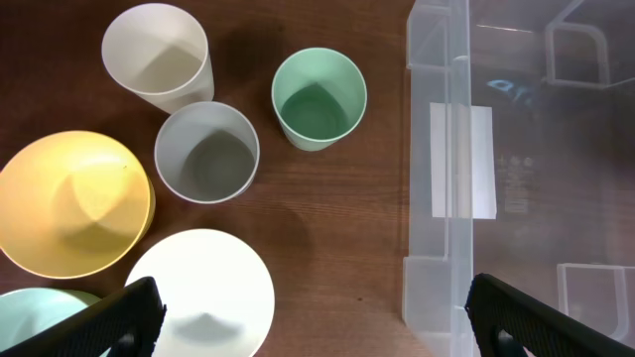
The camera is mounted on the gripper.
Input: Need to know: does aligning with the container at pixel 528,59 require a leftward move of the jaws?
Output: Nope.
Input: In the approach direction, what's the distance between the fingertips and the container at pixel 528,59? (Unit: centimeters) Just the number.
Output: 33.2
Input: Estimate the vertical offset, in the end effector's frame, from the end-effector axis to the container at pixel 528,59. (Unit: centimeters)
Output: 3.4 up
